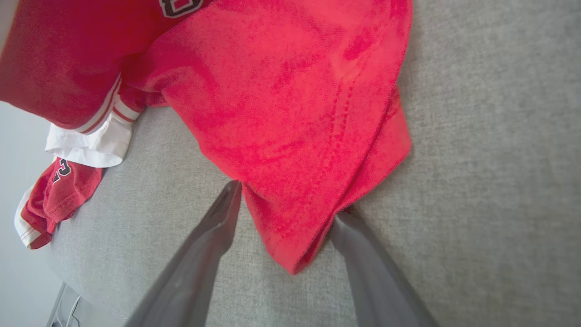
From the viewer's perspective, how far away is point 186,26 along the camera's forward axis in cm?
15.9

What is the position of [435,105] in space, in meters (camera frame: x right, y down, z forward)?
(0.057, -0.029, 0.087)

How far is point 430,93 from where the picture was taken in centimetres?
8.8

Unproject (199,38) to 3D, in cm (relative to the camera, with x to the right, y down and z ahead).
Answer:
(-6.5, -10.1, 15.6)

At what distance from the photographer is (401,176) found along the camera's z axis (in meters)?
0.09

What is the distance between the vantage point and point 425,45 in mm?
94

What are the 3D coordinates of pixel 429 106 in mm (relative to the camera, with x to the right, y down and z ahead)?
(55, -29, 88)

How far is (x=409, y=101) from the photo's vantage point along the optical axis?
90 millimetres

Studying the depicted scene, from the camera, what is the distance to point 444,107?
0.279ft

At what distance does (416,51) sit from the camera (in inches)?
3.63

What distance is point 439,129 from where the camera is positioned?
85mm

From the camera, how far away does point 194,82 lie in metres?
0.16
